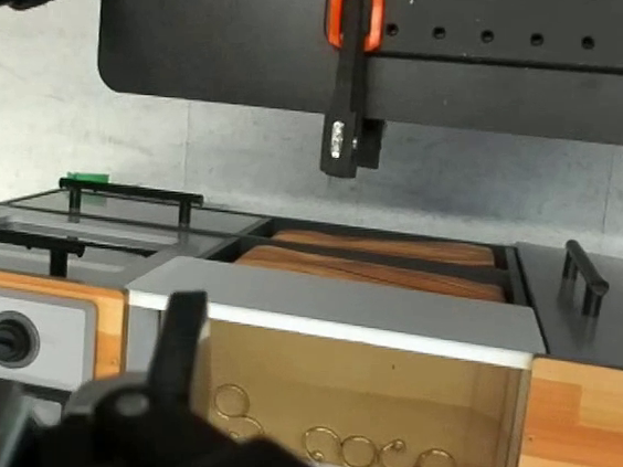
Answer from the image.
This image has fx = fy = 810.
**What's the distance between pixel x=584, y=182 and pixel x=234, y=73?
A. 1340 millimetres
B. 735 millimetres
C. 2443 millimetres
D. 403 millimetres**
B.

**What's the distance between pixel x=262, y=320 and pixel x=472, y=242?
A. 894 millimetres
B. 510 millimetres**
B.

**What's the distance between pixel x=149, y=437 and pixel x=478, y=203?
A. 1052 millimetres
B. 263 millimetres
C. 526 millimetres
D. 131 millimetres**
A.

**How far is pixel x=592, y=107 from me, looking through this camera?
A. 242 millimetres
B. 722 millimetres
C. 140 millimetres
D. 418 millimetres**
D.

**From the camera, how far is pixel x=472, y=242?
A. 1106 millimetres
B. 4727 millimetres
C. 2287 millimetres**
A.

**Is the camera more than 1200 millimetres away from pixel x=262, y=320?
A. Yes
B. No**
B.

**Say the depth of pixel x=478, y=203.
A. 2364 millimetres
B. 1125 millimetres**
B.

